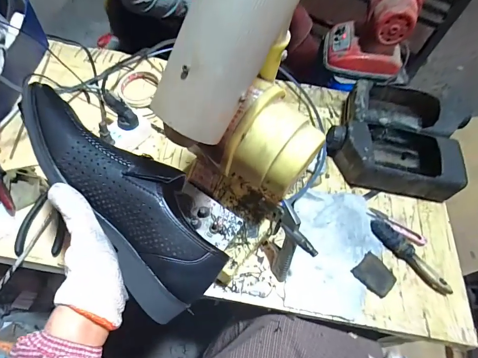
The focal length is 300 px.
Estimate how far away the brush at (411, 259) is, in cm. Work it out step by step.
Opposite edges: (370, 219), (451, 294)
True size across the view ≈ 18.2 cm
Size in pixels = √((451 - 370)² + (294 - 219)²) = 110 px
Distance = focal length · true size / size in pixels = 300 · 18.2 / 110 = 49.6 cm
